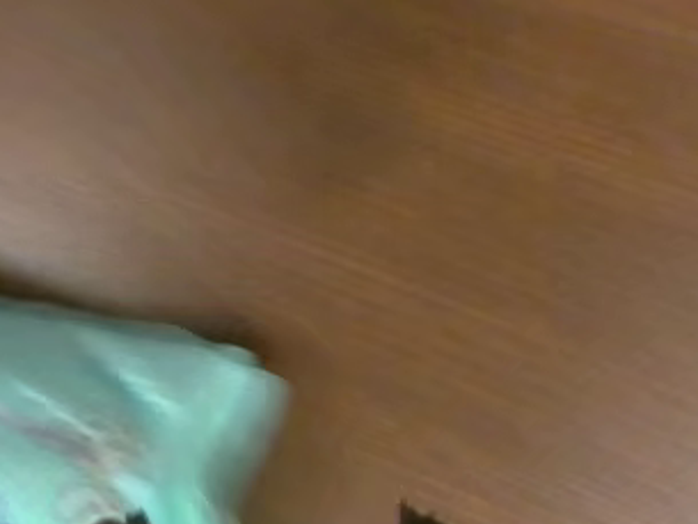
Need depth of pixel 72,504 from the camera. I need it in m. ~0.157 m
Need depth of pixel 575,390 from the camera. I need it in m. ~0.139 m
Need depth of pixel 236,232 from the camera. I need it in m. ~0.151 m
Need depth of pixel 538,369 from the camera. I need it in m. ~0.140 m
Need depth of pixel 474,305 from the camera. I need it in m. ~0.140 m
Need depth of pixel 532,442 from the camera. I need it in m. ~0.143 m
